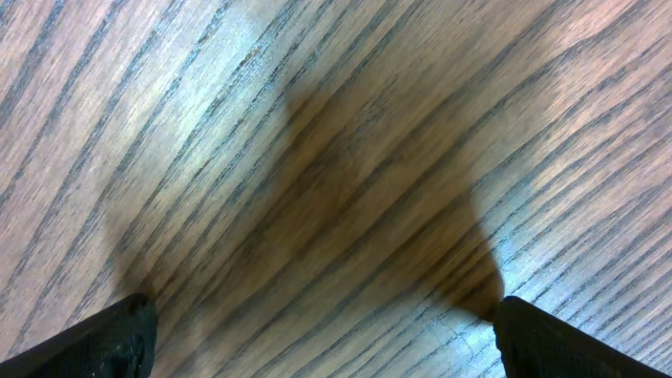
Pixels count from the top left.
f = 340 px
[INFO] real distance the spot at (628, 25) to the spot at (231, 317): 0.126 m.
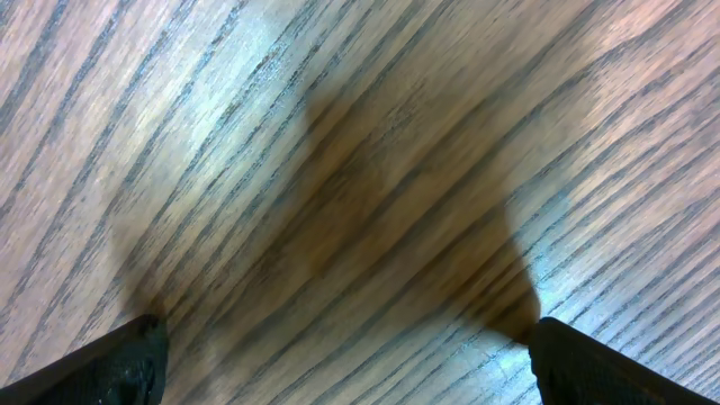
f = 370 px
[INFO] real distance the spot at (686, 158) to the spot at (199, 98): 0.115 m.
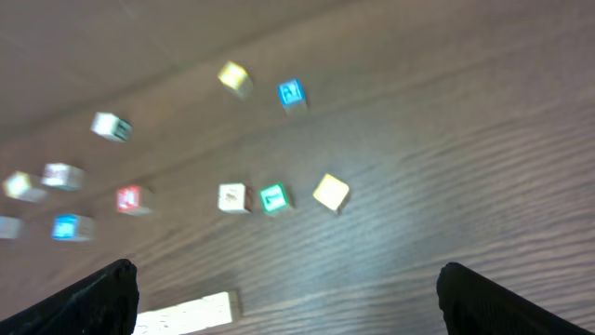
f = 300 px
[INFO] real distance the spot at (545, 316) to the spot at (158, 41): 0.487 m.
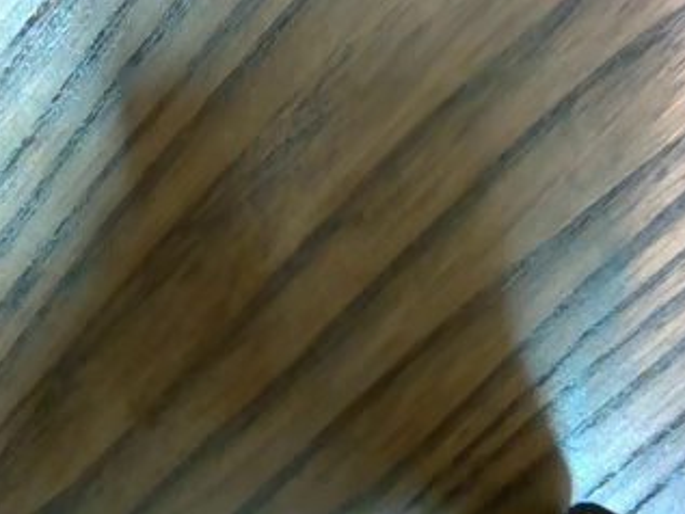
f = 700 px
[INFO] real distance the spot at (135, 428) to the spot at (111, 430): 0.003 m.
